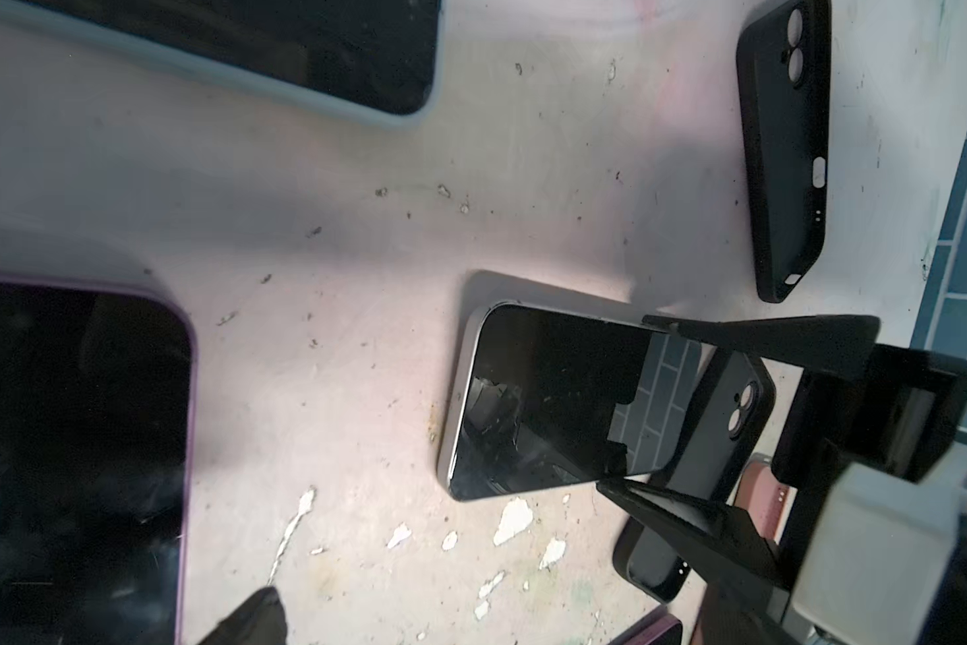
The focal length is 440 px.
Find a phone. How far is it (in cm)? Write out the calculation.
Position in the image: (571, 394)
Edge pixels: (554, 486), (587, 316)
Span in pixels = √((587 - 554)² + (486 - 316)²) = 173 px
True span ≈ 6.9 cm
Depth = focal length × true span / span in pixels = 440 × 6.9 / 173 = 17.5 cm
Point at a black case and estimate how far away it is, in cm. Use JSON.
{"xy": [782, 105], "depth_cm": 24.6}
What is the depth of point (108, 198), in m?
0.096
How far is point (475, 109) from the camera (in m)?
0.142
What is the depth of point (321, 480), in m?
0.137
